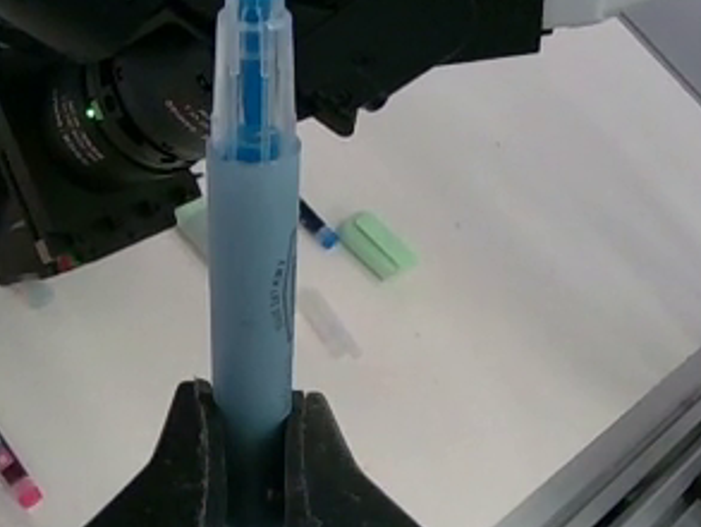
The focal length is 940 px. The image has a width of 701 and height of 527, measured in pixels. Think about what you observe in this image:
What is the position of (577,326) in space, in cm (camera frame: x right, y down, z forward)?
(13.8, 3.9, 58.4)

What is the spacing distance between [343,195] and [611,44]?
1.148 feet

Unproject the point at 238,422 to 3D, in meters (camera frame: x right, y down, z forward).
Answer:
(-0.015, 0.021, 0.125)

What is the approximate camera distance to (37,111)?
342 millimetres

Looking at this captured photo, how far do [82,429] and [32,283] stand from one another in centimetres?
7.8

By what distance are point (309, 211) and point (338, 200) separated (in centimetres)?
2.8

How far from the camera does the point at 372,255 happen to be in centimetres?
52.8

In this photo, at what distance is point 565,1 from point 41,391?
0.276 m

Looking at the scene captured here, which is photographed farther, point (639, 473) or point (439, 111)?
point (439, 111)

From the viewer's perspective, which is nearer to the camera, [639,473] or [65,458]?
[65,458]

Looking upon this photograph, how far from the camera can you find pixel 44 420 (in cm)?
40.0

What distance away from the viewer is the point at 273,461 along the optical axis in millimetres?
129

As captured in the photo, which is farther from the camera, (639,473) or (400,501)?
(639,473)

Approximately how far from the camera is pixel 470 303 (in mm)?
554

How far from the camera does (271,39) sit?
3.89 inches

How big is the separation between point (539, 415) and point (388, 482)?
0.113 meters

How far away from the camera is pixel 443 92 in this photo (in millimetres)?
655

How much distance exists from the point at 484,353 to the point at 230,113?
1.473ft

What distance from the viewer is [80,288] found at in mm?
444

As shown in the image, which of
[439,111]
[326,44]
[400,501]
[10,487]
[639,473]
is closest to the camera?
[326,44]

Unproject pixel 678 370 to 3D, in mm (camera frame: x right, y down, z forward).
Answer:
(206, 68, 604)

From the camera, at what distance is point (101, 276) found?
17.87 inches

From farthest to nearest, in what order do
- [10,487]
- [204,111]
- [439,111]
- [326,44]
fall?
[439,111]
[10,487]
[204,111]
[326,44]
